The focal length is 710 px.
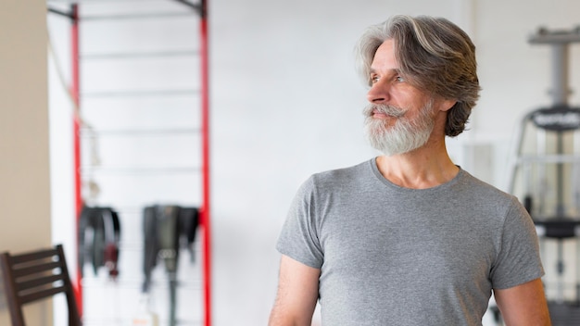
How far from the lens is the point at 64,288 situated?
2820mm

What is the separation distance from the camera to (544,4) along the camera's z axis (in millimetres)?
4242

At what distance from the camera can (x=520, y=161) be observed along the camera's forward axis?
13.3ft

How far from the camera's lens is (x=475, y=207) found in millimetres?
1636

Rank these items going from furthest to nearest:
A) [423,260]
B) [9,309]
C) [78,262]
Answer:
[78,262] → [9,309] → [423,260]

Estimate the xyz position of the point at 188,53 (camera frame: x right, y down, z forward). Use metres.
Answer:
(-0.62, -0.67, 4.31)

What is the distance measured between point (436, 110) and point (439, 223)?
0.29m

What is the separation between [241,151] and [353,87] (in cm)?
81

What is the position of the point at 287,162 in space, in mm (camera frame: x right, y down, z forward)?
(-15, -3, 4449)

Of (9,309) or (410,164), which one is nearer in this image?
(410,164)

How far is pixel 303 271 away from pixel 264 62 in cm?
294

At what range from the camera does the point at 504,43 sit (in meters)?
4.28

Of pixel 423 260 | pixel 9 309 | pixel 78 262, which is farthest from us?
pixel 78 262

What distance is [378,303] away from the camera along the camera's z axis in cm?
157

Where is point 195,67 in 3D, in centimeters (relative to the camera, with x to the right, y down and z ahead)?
(-60, -61, 452)

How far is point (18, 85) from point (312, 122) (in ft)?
6.94

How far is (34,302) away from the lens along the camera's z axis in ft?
8.98

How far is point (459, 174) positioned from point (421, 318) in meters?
0.37

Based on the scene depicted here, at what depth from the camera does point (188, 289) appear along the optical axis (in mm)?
4559

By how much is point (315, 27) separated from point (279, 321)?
9.86ft

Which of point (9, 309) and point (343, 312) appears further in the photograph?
point (9, 309)

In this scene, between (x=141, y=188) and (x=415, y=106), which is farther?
(x=141, y=188)

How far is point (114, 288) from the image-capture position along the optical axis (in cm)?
463
